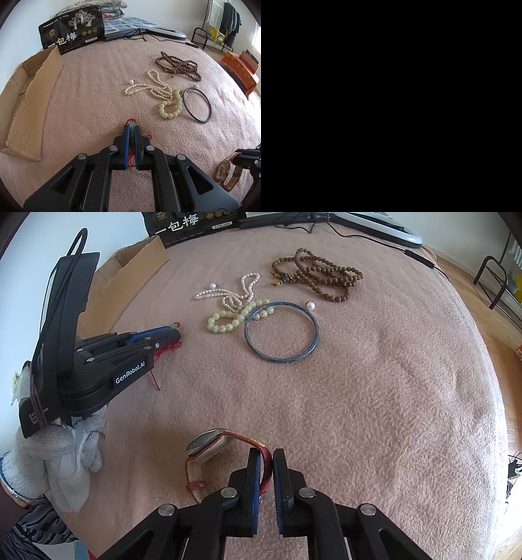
**Question:** Check which of the spot at pixel x=50, y=70 and the spot at pixel x=57, y=59 is farther from the camera.
**Answer:** The spot at pixel x=57, y=59 sits farther back.

**Question:** Check which of the spot at pixel x=113, y=115 and the spot at pixel x=77, y=30 is farther from the camera.
**Answer:** The spot at pixel x=77, y=30 sits farther back.

**Question:** Check which of the spot at pixel x=113, y=140 and the spot at pixel x=87, y=105 is farther from the camera.
**Answer:** The spot at pixel x=87, y=105 sits farther back.

**Question:** How far apart, point to point, are the spot at pixel x=113, y=140 and the spot at pixel x=85, y=28?
**Answer:** ~36.4 centimeters

